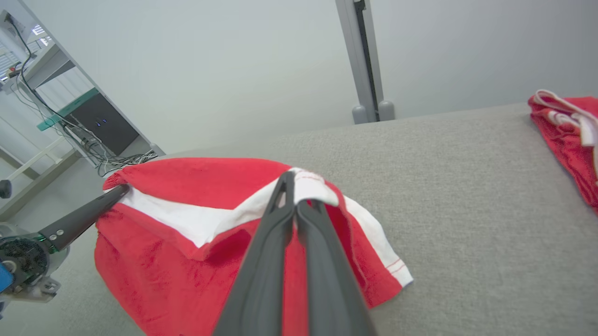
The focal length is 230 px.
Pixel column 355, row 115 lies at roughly 651 mm from the camera.
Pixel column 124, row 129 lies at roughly 2149 mm from the camera.
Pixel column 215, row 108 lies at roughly 810 mm from the camera.
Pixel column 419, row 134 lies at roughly 309 mm from the camera.
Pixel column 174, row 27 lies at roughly 634 mm from the camera.
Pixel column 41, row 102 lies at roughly 1675 mm from the camera.
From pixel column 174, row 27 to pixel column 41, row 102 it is 1925 mm.
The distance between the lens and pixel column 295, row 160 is 352 mm.
